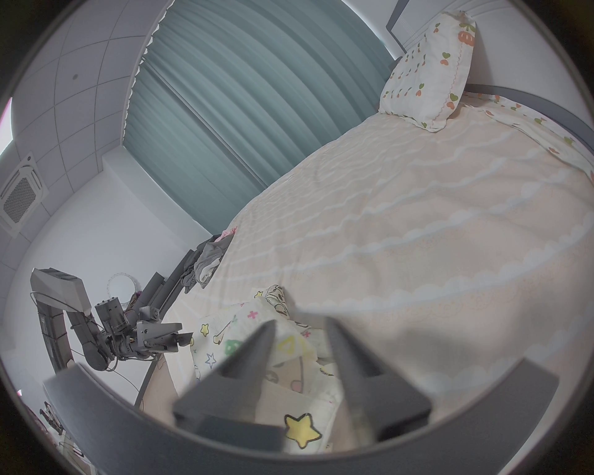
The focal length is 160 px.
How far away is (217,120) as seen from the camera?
130.0 centimetres

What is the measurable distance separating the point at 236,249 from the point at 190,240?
7.558ft

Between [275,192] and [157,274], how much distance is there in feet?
7.437

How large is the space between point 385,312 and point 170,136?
8.354 feet

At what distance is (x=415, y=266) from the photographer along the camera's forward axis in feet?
0.470

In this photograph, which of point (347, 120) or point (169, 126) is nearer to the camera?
point (347, 120)

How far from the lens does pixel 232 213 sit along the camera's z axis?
2195mm

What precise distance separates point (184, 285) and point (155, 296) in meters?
1.711

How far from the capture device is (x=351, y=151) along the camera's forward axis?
560mm

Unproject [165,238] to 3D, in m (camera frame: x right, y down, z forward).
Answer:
(-2.102, 0.017, 2.123)

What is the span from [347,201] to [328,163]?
400 mm

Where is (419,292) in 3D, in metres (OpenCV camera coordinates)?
(0.115, 0.052, 0.124)

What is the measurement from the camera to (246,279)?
0.405 m

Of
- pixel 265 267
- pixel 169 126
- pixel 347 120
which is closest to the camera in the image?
pixel 265 267

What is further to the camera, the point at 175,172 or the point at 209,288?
the point at 175,172

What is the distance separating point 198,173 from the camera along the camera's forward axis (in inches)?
70.89

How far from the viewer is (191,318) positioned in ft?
1.673

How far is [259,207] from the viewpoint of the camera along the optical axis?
104.4 cm

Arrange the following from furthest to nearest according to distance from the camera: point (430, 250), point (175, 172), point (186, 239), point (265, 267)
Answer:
1. point (186, 239)
2. point (175, 172)
3. point (265, 267)
4. point (430, 250)

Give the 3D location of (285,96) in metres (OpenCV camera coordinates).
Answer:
(-0.096, -1.185, 1.075)

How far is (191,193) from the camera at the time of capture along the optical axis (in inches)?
81.89

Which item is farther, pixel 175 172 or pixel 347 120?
pixel 175 172

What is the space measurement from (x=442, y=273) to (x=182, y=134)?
236.2cm
